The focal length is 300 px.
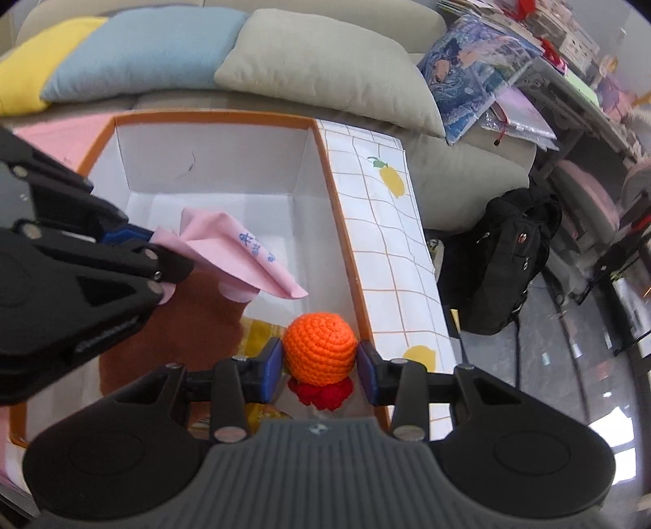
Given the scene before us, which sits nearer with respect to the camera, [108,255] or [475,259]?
[108,255]

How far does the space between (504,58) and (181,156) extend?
68.7 cm

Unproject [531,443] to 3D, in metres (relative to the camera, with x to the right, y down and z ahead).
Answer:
(0.044, 0.035, 0.045)

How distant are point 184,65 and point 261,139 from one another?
0.328 metres

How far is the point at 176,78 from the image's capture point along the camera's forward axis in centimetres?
43.2

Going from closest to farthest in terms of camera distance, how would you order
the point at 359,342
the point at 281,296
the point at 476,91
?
the point at 359,342, the point at 281,296, the point at 476,91

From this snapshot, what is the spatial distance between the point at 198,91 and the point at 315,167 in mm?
398

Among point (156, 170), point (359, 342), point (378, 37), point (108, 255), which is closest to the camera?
point (108, 255)

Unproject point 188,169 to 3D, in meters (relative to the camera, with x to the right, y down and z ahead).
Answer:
(-0.147, -0.117, 0.304)

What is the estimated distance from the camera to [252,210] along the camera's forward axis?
34.5cm

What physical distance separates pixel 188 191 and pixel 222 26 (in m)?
0.467

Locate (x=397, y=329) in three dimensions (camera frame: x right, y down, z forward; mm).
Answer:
(81, 57, 313)

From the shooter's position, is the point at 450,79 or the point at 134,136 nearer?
the point at 134,136

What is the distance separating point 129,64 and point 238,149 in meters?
0.378

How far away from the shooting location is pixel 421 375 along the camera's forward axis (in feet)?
0.287

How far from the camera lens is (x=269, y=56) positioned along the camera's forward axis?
16.92 inches

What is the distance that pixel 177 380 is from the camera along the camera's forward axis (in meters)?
0.078

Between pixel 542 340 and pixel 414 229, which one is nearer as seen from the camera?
pixel 414 229

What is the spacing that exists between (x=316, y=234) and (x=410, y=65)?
56.6 centimetres

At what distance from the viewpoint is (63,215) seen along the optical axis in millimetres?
93

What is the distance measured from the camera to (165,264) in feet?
0.449

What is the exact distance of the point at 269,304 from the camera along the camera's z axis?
28.8cm

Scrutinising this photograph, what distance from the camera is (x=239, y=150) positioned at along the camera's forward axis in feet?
0.979
